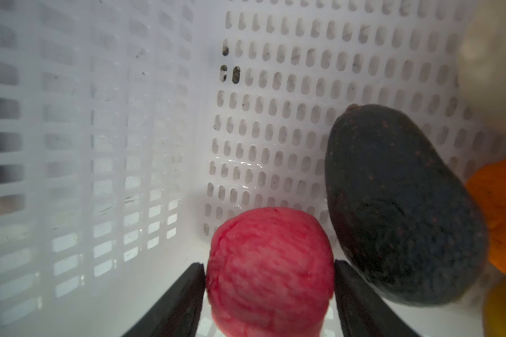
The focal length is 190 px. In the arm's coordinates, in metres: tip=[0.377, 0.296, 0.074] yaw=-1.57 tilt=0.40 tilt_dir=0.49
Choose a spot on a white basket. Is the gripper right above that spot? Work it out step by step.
White basket: pixel (117, 145)
Where the gripper would land: (265, 271)
Gap right in the image ≈ -0.075 m
Gap up in the image ≈ 0.058 m
Image right, in the arm's axes = (cos(yaw), sin(yaw)) = (cos(-1.57), sin(-1.57)) = (0.001, -1.000)
Image up, in the arm's axes = (-sin(yaw), cos(yaw)) = (1.000, 0.001)
Move = gap right · image right + gap up · image up = -0.075 · (0.001, -1.000) + 0.058 · (1.000, 0.001) = (0.058, 0.075) m
Goal = tip + move = (0.377, 0.296) + (0.058, 0.075) = (0.435, 0.371) m
Length of the move = √(0.058² + 0.075²) = 0.095 m
Lined up (within 0.02 m)? 0.095 ≥ 0.02, so no
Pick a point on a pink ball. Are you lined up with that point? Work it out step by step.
Pink ball: pixel (270, 271)
Where the gripper would land: (265, 271)
Gap right in the image ≈ 0.004 m
Gap up in the image ≈ 0.008 m
Image right, in the arm's axes = (cos(yaw), sin(yaw)) = (cos(-1.57), sin(-1.57)) = (0.001, -1.000)
Image up, in the arm's axes = (-sin(yaw), cos(yaw)) = (1.000, 0.001)
Move = gap right · image right + gap up · image up = 0.004 · (0.001, -1.000) + 0.008 · (1.000, 0.001) = (0.008, -0.004) m
Goal = tip + move = (0.377, 0.296) + (0.008, -0.004) = (0.385, 0.292) m
Length of the move = √(0.008² + (-0.004)²) = 0.009 m
Lined up (within 0.02 m)? 0.009 < 0.02, so yes
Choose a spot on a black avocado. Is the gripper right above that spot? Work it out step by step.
Black avocado: pixel (403, 210)
Where the gripper would land: (265, 271)
Gap right in the image ≈ 0.056 m
Gap up in the image ≈ 0.035 m
Image right, in the arm's axes = (cos(yaw), sin(yaw)) = (cos(-1.57), sin(-1.57)) = (0.001, -1.000)
Image up, in the arm's axes = (-sin(yaw), cos(yaw)) = (1.000, 0.001)
Move = gap right · image right + gap up · image up = 0.056 · (0.001, -1.000) + 0.035 · (1.000, 0.001) = (0.035, -0.056) m
Goal = tip + move = (0.377, 0.296) + (0.035, -0.056) = (0.412, 0.240) m
Length of the move = √(0.035² + (-0.056)²) = 0.066 m
Lined up (within 0.02 m)? 0.066 ≥ 0.02, so no
